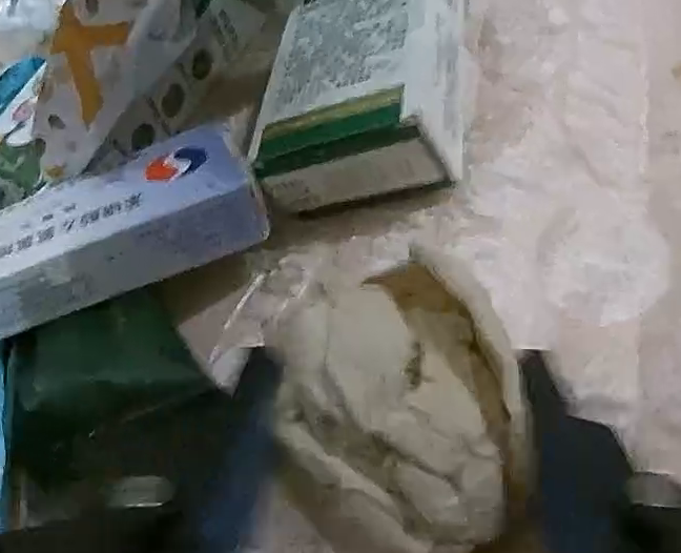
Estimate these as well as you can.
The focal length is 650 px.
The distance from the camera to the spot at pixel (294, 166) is 160 mm.
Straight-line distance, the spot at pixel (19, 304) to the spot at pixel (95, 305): 20 mm.
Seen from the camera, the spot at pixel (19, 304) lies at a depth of 147 mm.
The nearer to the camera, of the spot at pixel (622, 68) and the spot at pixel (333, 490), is the spot at pixel (333, 490).
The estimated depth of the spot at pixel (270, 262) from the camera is 172 mm.
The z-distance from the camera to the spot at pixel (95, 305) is 156 mm.
